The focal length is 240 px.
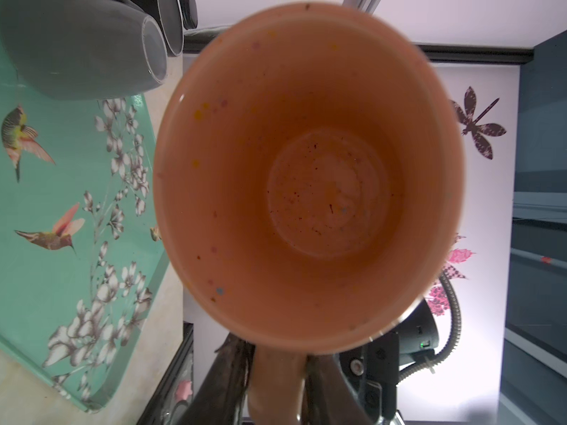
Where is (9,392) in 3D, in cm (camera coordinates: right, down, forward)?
(-23.0, 14.0, 19.3)

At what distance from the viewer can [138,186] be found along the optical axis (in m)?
0.37

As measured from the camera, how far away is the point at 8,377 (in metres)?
0.19

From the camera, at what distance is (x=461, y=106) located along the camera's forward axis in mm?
694

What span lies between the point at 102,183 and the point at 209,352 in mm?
598

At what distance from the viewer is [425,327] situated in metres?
0.22

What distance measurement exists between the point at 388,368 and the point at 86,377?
334 millimetres

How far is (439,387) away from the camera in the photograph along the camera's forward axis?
754mm

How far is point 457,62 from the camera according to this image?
0.67 m

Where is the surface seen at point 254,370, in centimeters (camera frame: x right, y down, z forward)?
(-1.0, 4.9, 8.0)

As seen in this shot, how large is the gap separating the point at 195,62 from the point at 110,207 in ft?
1.02

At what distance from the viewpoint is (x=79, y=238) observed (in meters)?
0.25

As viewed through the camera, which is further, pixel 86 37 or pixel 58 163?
pixel 58 163

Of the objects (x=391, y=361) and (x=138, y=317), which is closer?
(x=391, y=361)

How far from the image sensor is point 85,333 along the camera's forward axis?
27.0cm

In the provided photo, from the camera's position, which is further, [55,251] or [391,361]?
[55,251]

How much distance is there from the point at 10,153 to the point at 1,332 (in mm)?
133
